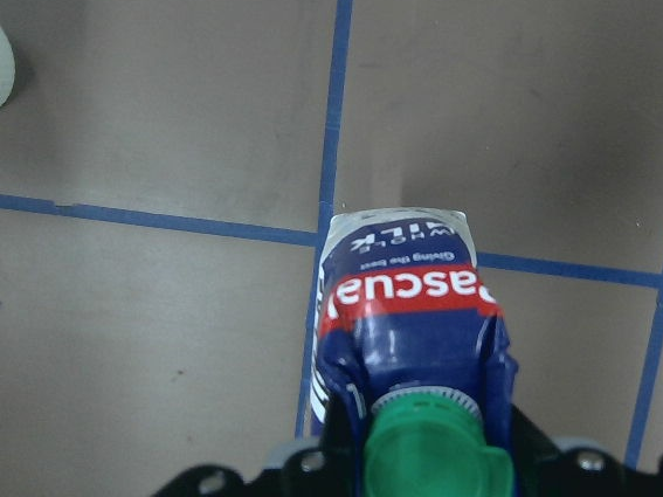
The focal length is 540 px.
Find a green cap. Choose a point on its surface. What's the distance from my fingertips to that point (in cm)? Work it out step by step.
Where the fingertips would meet: pixel (416, 412), depth ≈ 16.0 cm
Green cap: pixel (425, 450), depth ≈ 12.0 cm
Ahead = object depth − fingertip depth = 12.0 − 16.0 = -4.0 cm
Right of the fingertips ≈ -0.1 cm
Down from the fingertips ≈ -0.6 cm
Total distance = √(ahead² + right² + down²) = √((-4.0)² + (-0.1)² + (-0.6)²) = 4.0 cm
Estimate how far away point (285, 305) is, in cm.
38.5
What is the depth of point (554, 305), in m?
0.38
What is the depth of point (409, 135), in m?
0.36
